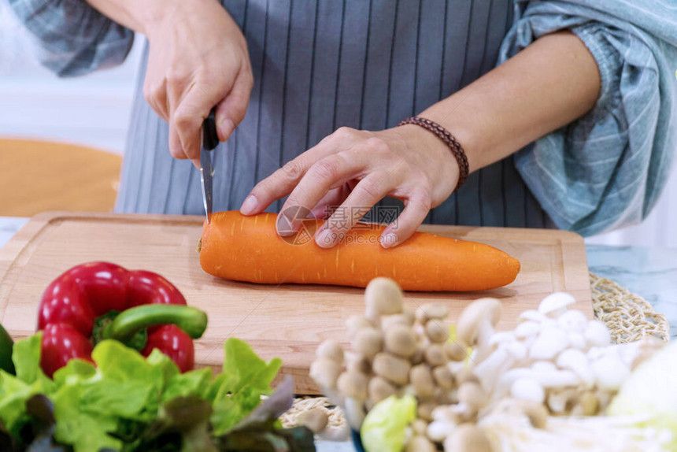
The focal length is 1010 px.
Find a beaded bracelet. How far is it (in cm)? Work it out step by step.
Location: (447, 141)
Opposite edges: (416, 116), (468, 172)
Span in the image = √((468 − 416)² + (172 − 116)²) = 76 px
Physical span ≈ 5.7 cm
Distance = focal length × physical span / span in the image = 1010 × 5.7 / 76 = 75.8 cm
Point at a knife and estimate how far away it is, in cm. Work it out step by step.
Location: (207, 160)
Opposite edges: (207, 222), (212, 108)
Span in the image = √((212 − 207)² + (222 − 108)²) = 114 px
Physical span ≈ 8.4 cm
Distance = focal length × physical span / span in the image = 1010 × 8.4 / 114 = 74.4 cm
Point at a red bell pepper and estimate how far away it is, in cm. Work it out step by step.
Location: (99, 308)
Opposite edges: (38, 313), (206, 317)
Span in the image = √((206 − 38)² + (317 − 313)²) = 168 px
Physical span ≈ 8.7 cm
Distance = focal length × physical span / span in the image = 1010 × 8.7 / 168 = 52.3 cm
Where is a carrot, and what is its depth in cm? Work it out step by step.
Location: (349, 258)
Opposite edges: (202, 246), (519, 270)
Span in the image = √((519 − 202)² + (270 − 246)²) = 318 px
Physical span ≈ 23.4 cm
Distance = focal length × physical span / span in the image = 1010 × 23.4 / 318 = 74.3 cm
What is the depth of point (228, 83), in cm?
74.4
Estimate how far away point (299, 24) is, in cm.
79.9
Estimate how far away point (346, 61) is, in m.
0.81
